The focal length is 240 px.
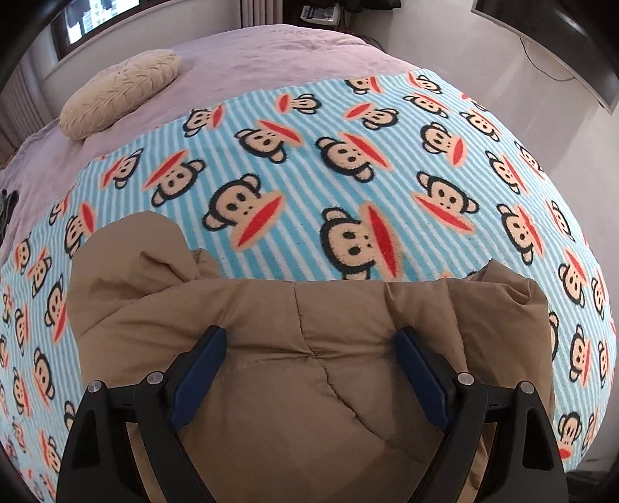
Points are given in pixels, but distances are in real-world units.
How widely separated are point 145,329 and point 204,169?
19.4 centimetres

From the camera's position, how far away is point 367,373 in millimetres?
126

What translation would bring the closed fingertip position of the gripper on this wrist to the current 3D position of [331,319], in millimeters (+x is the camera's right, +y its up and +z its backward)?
(12, 3, -3)

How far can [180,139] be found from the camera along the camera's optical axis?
0.268 metres

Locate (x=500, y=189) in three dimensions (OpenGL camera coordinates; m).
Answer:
(0.254, 0.102, -0.236)

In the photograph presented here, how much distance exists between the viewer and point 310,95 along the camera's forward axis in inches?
12.73

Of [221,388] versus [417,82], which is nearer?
[221,388]

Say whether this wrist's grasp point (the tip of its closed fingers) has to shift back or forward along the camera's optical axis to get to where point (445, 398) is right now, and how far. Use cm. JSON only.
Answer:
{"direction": "back", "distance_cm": 6.5}

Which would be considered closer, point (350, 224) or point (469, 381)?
point (469, 381)

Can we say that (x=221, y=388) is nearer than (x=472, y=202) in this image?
Yes

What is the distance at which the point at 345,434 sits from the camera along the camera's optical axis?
10.5 centimetres

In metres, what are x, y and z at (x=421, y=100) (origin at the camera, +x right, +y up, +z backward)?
(0.191, 0.288, -0.313)

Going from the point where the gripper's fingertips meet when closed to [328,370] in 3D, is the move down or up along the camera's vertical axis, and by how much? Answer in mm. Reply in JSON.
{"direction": "down", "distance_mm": 27}

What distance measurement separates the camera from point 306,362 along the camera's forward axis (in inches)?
5.15

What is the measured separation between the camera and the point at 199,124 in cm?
28.1

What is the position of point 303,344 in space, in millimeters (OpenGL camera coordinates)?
(-4, -46, -131)

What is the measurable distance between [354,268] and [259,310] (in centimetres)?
9.5

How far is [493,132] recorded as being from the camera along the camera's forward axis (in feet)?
0.916

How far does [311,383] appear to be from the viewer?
0.405ft

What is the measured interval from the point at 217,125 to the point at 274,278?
9.76 inches

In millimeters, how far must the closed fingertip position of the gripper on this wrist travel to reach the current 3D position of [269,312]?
27

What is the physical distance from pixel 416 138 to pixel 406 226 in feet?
0.496

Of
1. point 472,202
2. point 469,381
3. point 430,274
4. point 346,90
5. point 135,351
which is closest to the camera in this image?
point 469,381

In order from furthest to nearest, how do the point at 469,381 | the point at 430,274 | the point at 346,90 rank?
the point at 346,90
the point at 430,274
the point at 469,381

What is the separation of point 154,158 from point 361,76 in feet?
1.333

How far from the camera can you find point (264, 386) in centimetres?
12.1

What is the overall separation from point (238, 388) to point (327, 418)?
0.054 m
